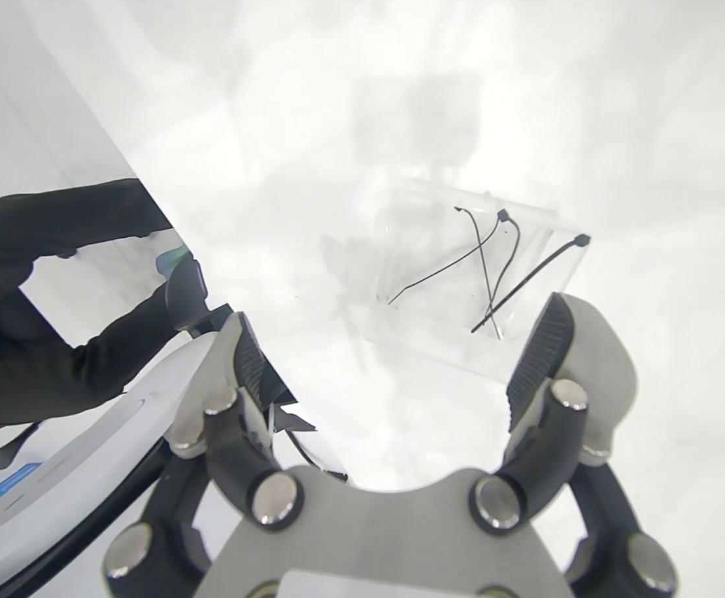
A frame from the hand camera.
Tell me the distance between the camera and the spot at pixel 403,202.
[a] 18 cm
[b] 11 cm
a
Can you estimate how far the spot at pixel 261,142 is from the spot at pixel 57,291?
[a] 178 cm
[b] 86 cm
a
What's the depth to the spot at pixel 261,142?
[a] 19 cm
[b] 12 cm
[c] 30 cm
[d] 7 cm
a
Assess if the spot at pixel 218,59 is at a larger distance from the camera than the spot at pixel 57,291.
[a] No
[b] Yes
a
Depth estimate for the spot at pixel 168,76, please.
[a] 49 cm
[b] 30 cm
[c] 19 cm
[d] 80 cm
c
Would you say the spot at pixel 218,109 or the spot at pixel 232,455 is farther from the camera?
[a] the spot at pixel 218,109
[b] the spot at pixel 232,455
a
Find the real distance, not the image one, between the spot at pixel 168,76 and the spot at pixel 218,59.
[a] 4 cm
[b] 8 cm
[c] 2 cm
a
